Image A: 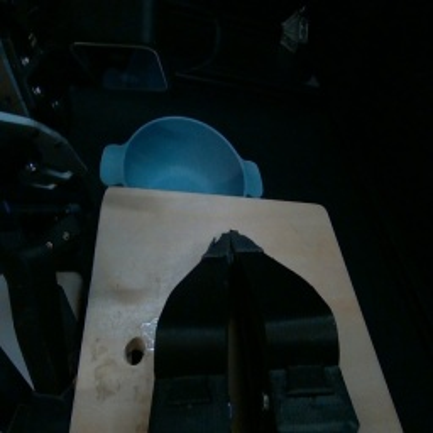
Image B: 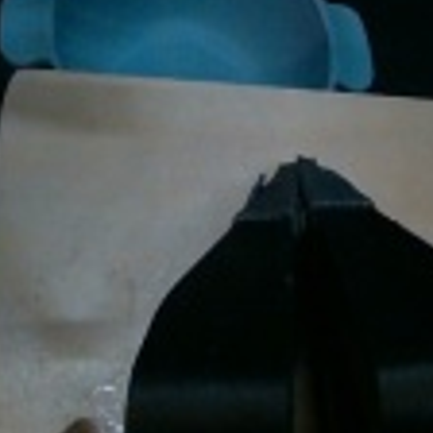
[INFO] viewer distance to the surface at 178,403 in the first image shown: 68 mm
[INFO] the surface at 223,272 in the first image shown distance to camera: 100 mm
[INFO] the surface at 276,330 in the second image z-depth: 84 mm
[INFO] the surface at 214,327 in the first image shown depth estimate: 74 mm
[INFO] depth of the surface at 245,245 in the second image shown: 104 mm
